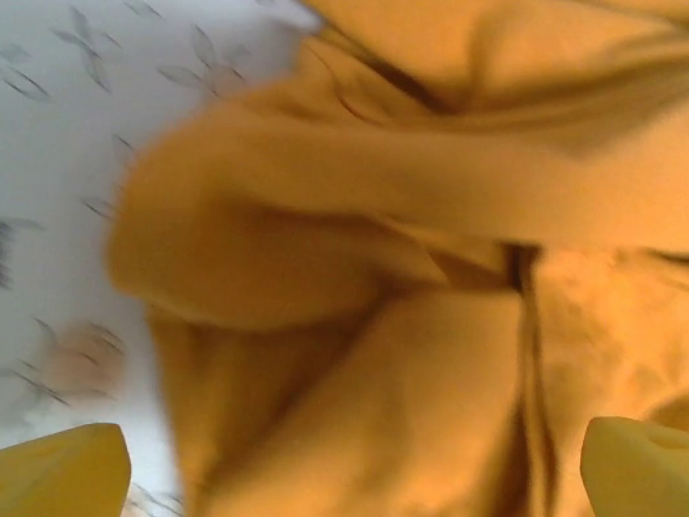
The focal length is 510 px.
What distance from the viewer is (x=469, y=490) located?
0.13m

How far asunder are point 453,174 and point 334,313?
4.3 cm

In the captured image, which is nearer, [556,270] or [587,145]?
[587,145]

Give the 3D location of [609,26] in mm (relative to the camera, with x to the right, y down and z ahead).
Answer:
(77, -67, 146)

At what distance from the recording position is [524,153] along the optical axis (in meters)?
0.11

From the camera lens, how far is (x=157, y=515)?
4.92 inches

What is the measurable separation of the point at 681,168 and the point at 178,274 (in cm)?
12.0

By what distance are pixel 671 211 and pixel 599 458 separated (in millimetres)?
71

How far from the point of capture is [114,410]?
12.4 centimetres

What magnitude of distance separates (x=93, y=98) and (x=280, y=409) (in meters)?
0.09

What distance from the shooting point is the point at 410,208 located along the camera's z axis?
0.11 metres

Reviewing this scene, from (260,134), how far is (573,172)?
69mm

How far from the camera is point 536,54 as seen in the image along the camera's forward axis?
14.3cm

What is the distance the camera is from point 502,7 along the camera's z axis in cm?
14.1

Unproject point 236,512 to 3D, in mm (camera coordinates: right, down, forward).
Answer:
(-25, 59, 117)

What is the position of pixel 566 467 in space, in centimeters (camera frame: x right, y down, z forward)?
(5.7, 5.3, 12.9)

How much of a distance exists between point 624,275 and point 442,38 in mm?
87

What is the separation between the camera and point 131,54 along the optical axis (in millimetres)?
133

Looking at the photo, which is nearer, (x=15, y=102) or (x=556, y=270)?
(x=15, y=102)

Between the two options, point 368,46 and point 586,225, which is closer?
point 586,225

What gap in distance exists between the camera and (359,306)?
0.13m
